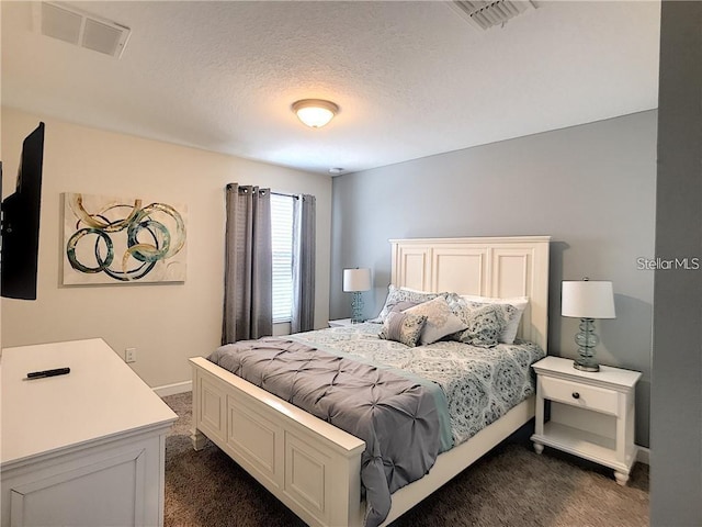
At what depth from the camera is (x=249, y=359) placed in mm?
2389

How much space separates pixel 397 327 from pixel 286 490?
1.44m

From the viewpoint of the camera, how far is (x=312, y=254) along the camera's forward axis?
4.64m

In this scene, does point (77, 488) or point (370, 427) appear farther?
point (370, 427)

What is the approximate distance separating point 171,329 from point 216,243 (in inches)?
37.8

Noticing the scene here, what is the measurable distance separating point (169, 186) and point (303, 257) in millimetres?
1653

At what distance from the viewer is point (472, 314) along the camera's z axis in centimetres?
302

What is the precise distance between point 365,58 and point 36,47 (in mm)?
1700

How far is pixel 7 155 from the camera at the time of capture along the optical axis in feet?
9.20

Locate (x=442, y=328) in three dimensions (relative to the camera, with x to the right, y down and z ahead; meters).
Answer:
(0.71, 0.51, 2.93)

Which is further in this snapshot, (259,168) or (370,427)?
(259,168)

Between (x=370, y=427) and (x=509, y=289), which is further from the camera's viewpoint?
(x=509, y=289)

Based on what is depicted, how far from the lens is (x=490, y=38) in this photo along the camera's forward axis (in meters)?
1.82

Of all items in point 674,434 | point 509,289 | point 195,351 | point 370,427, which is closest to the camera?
point 674,434

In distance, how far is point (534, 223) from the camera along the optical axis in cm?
319

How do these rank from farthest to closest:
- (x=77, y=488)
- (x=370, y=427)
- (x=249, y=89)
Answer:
(x=249, y=89)
(x=370, y=427)
(x=77, y=488)

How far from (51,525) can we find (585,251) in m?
3.34

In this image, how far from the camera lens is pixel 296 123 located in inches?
118

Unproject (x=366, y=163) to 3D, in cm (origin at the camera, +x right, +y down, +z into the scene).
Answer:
(18, -114, 426)

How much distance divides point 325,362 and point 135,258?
219cm

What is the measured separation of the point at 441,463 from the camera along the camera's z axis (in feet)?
6.37

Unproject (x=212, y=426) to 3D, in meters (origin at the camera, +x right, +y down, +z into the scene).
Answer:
(-0.91, 1.07, 2.47)

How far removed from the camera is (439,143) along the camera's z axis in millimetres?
3490
